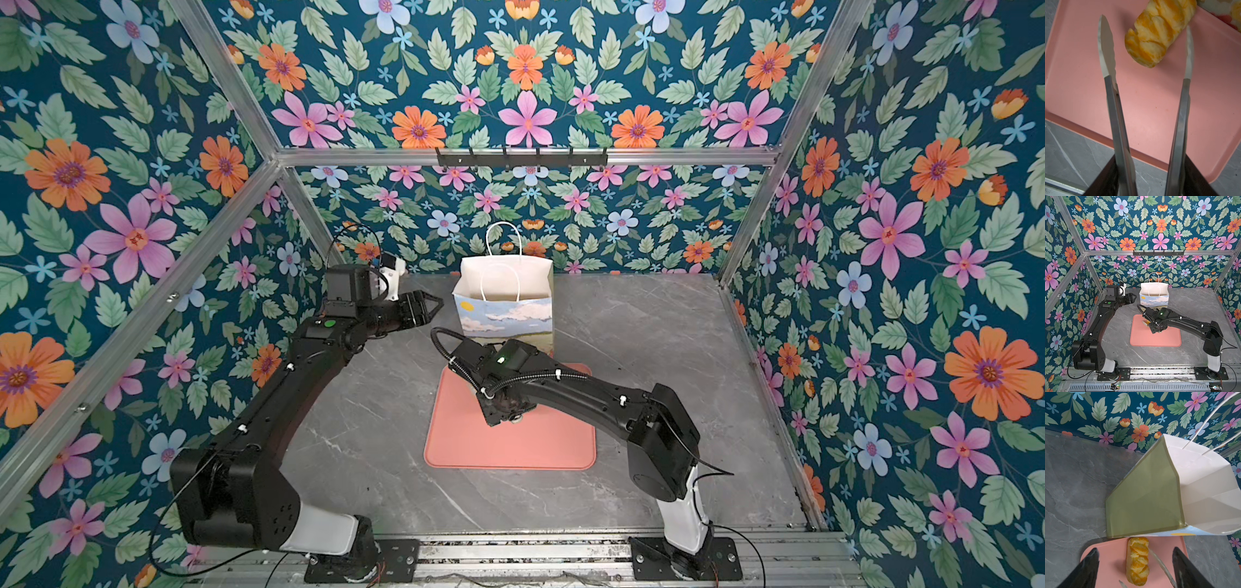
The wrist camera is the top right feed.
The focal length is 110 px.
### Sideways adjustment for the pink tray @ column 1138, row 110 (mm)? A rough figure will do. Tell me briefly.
Maybe 19 millimeters to the left.

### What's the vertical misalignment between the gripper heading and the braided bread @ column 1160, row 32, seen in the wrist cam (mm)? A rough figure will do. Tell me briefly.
Target offset 91 millimeters up.

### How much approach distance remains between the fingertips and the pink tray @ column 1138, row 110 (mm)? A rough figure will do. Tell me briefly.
Looks like 113 millimeters.

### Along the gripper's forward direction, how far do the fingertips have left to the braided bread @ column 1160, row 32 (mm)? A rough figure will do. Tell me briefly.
Roughly 107 millimeters.

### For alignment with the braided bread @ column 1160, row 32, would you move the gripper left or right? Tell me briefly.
Going by the photo, right.

